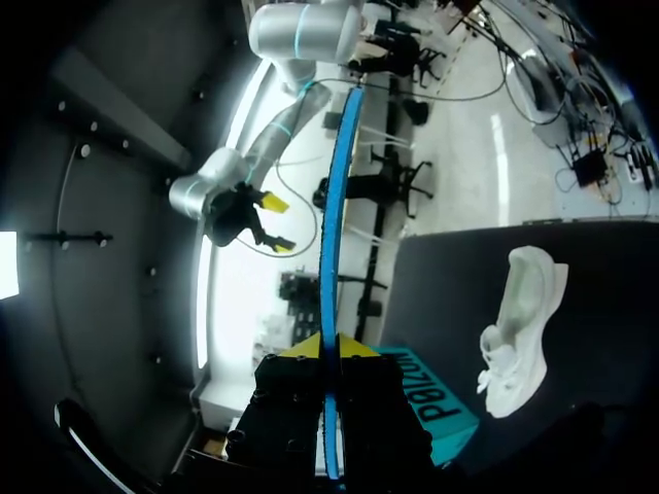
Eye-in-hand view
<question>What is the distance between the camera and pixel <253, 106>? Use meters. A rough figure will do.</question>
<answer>3.01</answer>
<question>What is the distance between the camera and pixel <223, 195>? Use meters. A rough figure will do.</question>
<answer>0.36</answer>
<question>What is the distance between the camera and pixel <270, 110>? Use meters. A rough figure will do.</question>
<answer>3.03</answer>
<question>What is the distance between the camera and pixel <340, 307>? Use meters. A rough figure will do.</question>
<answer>3.25</answer>
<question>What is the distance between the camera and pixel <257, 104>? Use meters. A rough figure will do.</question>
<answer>3.01</answer>
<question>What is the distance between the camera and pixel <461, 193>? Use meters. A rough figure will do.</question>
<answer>1.50</answer>
